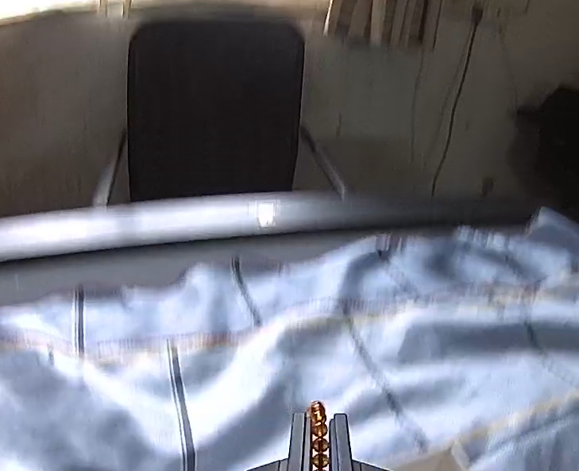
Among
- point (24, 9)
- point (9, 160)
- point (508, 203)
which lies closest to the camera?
point (508, 203)

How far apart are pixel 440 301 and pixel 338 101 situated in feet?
3.144

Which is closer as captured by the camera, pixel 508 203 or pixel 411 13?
pixel 508 203

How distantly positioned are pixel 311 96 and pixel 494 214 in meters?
0.769

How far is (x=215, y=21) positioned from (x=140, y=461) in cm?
103.8

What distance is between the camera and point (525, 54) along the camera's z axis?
1.364 m

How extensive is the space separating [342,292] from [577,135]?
4.120 ft

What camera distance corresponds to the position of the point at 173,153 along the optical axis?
116.8cm

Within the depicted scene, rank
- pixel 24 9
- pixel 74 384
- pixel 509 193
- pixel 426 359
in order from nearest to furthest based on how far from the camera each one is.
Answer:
pixel 74 384 → pixel 426 359 → pixel 24 9 → pixel 509 193

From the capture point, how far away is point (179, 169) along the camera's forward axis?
46.63 inches

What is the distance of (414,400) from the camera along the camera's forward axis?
0.361 metres

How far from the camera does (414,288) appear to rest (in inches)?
19.37

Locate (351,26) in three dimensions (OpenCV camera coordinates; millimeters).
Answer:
(141, -509, 1102)

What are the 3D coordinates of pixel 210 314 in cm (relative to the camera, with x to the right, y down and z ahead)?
(-7.0, 6.9, 42.3)

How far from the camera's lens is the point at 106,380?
346 mm

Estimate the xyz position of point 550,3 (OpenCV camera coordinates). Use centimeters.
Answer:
(80.9, -77.9, 128.4)

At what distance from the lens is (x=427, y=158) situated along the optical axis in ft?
4.899

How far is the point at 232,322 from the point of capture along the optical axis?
1.386ft

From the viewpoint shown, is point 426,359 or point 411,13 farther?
point 411,13

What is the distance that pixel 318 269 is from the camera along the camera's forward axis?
498 mm

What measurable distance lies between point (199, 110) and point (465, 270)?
2.709ft

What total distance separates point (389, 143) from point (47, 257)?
115.0cm

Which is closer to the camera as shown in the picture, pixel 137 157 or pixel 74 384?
pixel 74 384
